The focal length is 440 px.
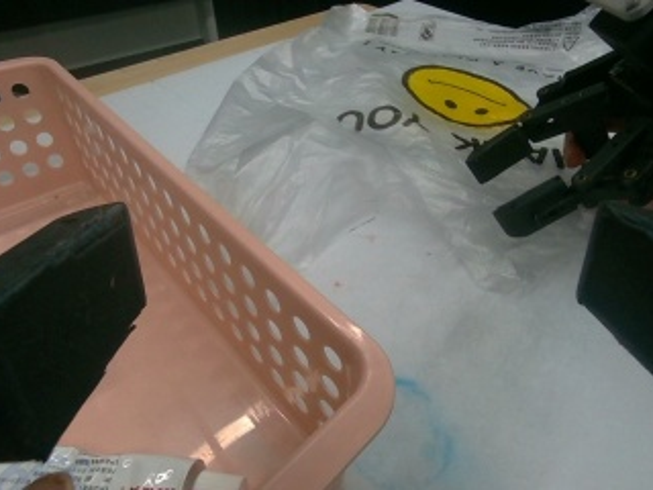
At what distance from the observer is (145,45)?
5.604ft

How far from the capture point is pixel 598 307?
2.93 inches

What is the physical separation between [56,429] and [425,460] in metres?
0.153

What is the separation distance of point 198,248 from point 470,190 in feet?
0.658

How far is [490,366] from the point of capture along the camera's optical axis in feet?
0.689

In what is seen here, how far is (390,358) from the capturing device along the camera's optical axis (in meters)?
0.214

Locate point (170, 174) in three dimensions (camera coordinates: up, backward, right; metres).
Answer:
(0.028, -0.181, -0.063)

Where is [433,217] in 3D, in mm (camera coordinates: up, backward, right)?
(18, -289, 70)

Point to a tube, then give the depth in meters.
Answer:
[125,470], 0.160 meters

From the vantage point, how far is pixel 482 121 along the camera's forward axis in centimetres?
37.9

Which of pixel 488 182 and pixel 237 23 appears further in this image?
pixel 237 23

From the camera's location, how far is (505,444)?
18.3 centimetres

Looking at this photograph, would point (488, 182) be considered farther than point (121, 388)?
Yes

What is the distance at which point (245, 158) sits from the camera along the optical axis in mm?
338

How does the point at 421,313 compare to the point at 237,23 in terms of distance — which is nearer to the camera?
the point at 421,313

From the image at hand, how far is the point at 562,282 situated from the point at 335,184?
158 millimetres

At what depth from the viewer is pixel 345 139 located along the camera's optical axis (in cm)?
35.7

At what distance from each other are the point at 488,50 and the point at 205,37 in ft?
5.341
